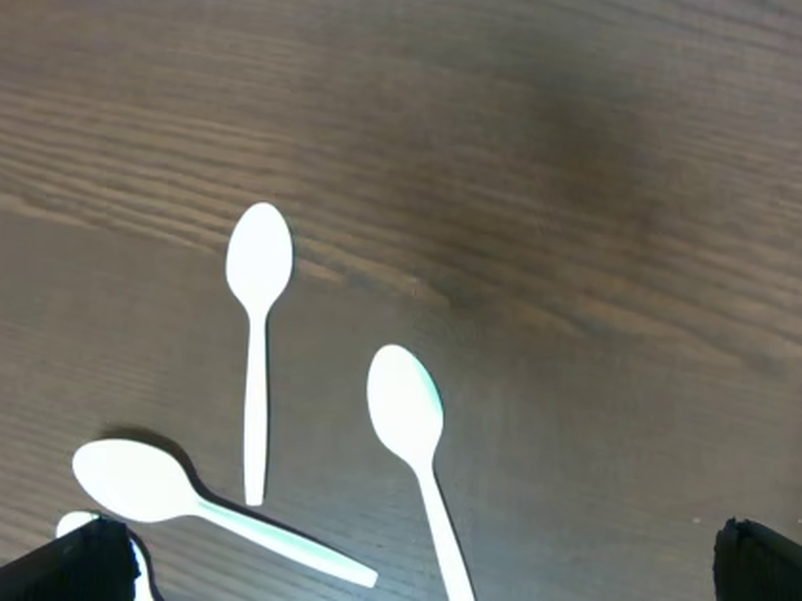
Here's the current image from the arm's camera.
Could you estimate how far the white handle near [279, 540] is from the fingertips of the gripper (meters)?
~0.250 m.
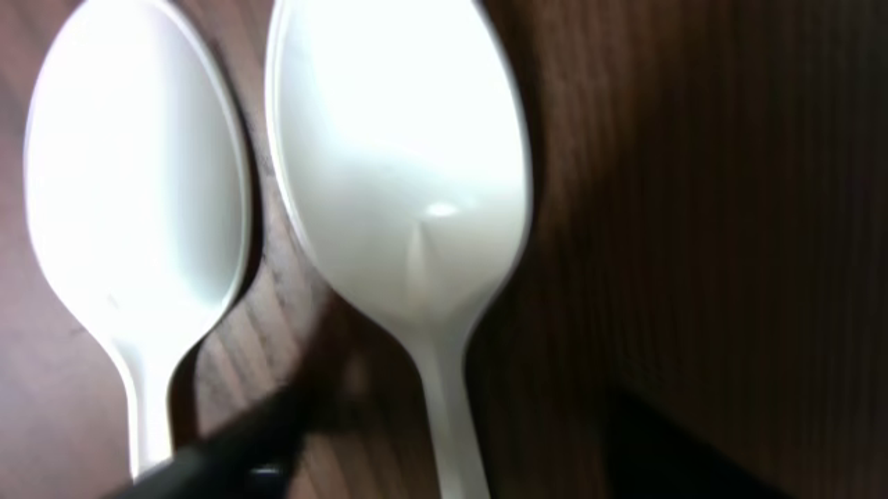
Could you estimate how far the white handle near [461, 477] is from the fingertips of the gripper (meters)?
~0.021 m.
